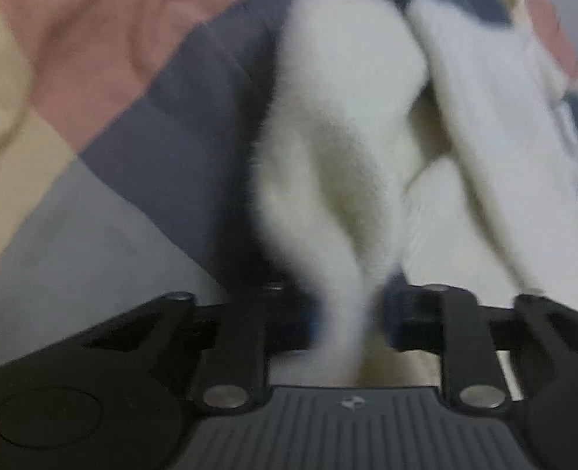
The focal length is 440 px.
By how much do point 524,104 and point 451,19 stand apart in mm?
83

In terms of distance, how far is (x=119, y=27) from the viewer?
16.8cm

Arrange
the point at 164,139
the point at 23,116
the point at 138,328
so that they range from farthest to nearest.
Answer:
the point at 164,139 > the point at 23,116 > the point at 138,328

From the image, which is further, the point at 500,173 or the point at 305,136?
the point at 500,173

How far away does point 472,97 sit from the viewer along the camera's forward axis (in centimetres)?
22.8

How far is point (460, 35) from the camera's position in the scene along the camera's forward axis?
240 mm

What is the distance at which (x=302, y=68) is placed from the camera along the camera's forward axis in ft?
0.506

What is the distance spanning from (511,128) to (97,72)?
9.55 inches

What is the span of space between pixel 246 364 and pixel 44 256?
0.332 feet

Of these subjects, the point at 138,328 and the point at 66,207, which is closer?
the point at 138,328

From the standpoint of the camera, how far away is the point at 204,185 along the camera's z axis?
0.608 ft

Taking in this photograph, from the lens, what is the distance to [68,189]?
0.489ft

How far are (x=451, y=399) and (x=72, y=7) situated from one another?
0.185 m

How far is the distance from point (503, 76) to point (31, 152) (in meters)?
0.283

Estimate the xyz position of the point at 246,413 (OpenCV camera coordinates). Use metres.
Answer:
(-0.007, 0.027, 0.063)

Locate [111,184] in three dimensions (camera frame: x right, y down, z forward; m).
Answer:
(-0.070, -0.017, 0.161)

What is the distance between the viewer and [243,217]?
0.629 ft

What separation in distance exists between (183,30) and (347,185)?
0.389 ft

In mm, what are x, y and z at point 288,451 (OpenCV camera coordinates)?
(-1, 30, 55)

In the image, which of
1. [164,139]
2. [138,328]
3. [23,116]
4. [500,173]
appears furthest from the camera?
[500,173]

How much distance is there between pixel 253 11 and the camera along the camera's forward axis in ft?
0.743

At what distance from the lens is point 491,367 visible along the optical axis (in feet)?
0.223
